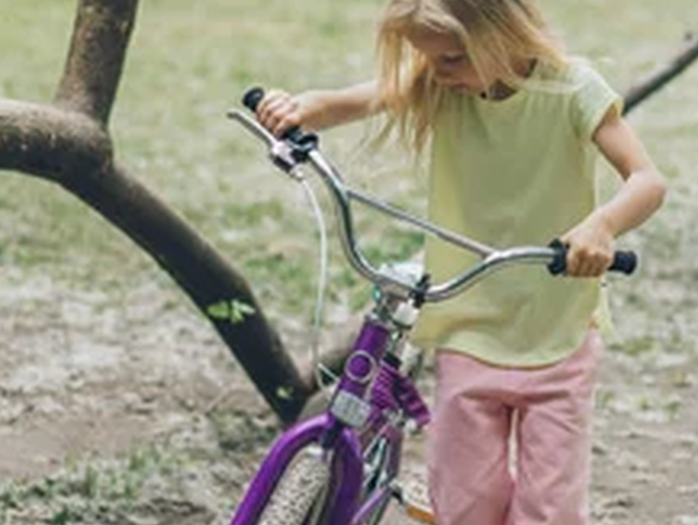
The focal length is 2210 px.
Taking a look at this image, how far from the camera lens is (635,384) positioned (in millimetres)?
7340

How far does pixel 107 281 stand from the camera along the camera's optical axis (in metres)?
8.37

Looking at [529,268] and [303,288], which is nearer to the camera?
[529,268]

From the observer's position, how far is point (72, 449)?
633cm

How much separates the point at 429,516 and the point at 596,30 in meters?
12.5

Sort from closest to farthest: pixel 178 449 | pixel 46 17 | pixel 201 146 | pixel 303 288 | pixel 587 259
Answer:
pixel 587 259 → pixel 178 449 → pixel 303 288 → pixel 201 146 → pixel 46 17

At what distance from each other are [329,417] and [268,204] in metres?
5.83

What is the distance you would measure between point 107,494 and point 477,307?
175 cm

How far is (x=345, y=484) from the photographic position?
4.14 meters

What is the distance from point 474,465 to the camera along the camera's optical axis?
4.53 meters

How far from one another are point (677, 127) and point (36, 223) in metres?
4.66

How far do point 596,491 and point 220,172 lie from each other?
466 cm

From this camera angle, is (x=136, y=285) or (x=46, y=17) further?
(x=46, y=17)

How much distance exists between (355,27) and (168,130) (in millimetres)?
4922

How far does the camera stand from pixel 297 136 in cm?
428

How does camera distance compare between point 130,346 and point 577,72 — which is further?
point 130,346

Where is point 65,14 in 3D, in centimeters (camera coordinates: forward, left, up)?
(1620, 205, 179)

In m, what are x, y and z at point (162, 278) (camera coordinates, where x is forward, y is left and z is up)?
(8.49, 0.71, -0.06)

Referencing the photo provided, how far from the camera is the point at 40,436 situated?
643 centimetres

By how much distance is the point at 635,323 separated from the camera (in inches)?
321

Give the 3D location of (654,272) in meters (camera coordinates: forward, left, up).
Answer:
(9.04, -1.26, -0.04)

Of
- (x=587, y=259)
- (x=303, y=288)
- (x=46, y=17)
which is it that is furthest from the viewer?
(x=46, y=17)

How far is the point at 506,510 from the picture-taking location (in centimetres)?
457
